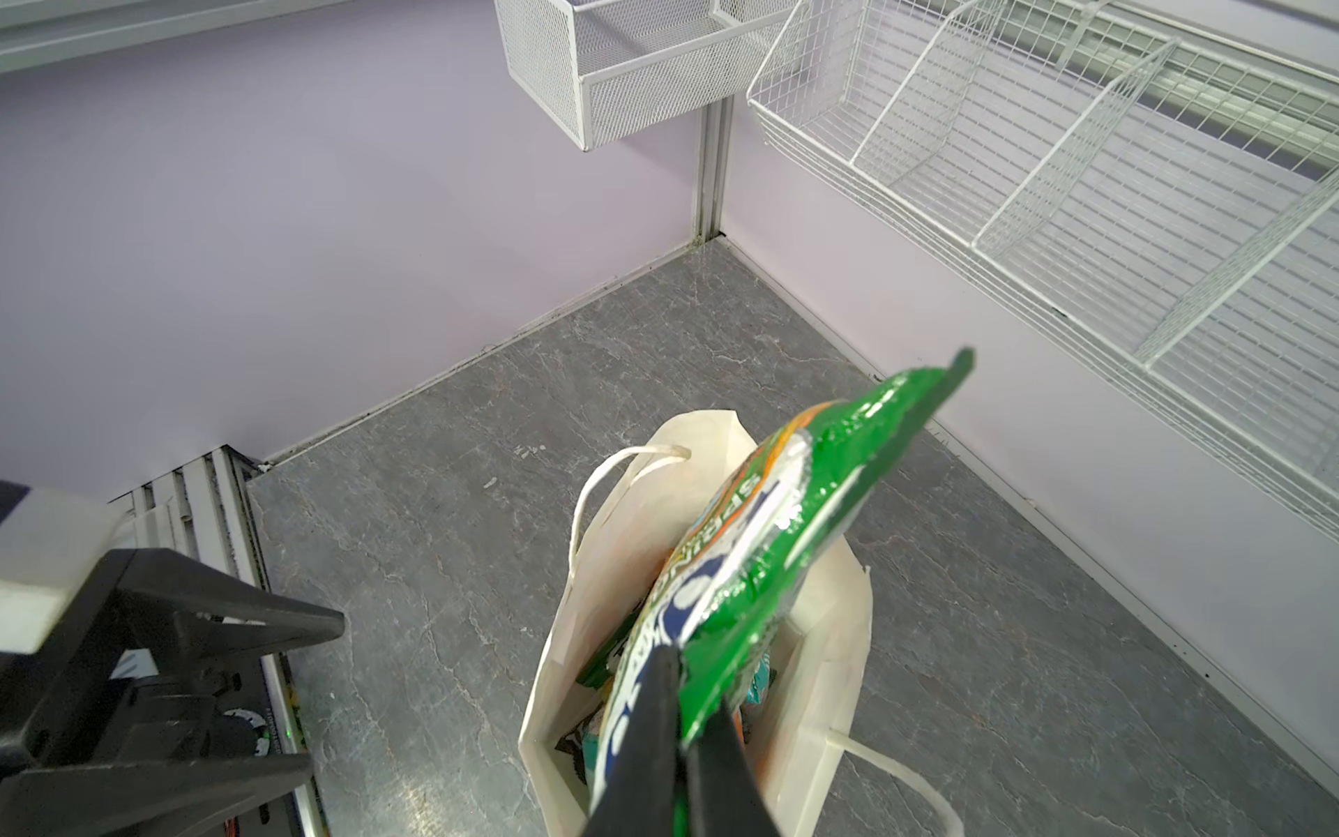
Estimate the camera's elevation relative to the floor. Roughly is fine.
51 cm
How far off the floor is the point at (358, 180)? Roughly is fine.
23 cm
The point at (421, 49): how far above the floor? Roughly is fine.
32 cm
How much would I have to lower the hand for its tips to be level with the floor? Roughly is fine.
40 cm
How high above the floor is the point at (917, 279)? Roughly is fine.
13 cm
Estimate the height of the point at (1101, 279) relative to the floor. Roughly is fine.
23 cm
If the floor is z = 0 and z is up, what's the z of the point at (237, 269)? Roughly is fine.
19 cm
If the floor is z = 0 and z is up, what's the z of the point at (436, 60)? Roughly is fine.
30 cm
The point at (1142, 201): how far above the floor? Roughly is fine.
30 cm
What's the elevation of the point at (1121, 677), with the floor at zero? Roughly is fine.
0 cm
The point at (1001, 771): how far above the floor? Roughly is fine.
0 cm
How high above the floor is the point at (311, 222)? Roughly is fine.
21 cm
